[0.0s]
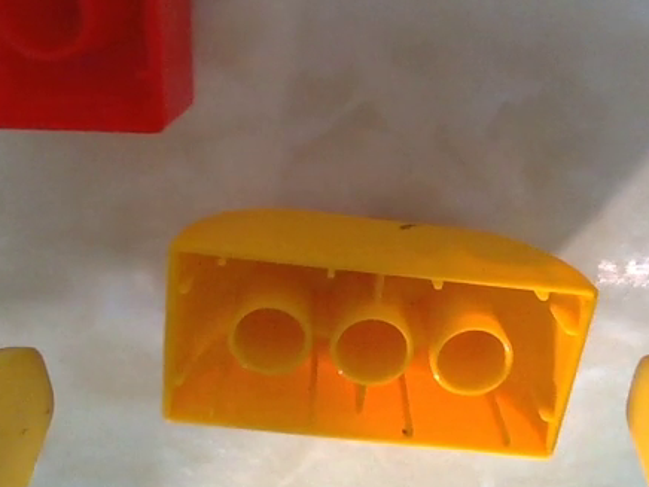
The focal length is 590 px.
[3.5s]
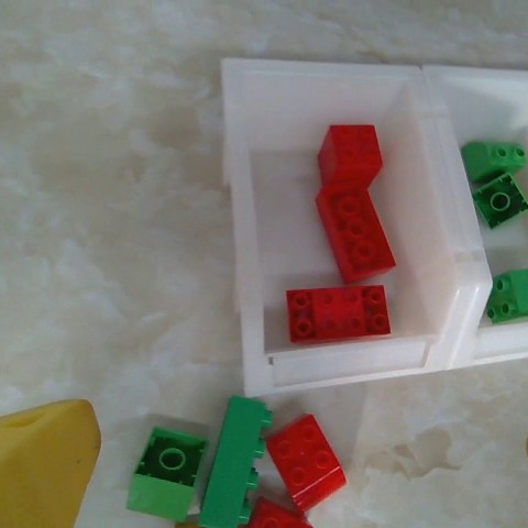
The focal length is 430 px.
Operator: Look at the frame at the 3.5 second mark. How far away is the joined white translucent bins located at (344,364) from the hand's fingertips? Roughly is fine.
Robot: I'd put it at 15 cm.
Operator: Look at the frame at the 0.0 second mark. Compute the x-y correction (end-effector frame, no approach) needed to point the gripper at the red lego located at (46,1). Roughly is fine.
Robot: Move the gripper 4 cm to the left and 6 cm up.
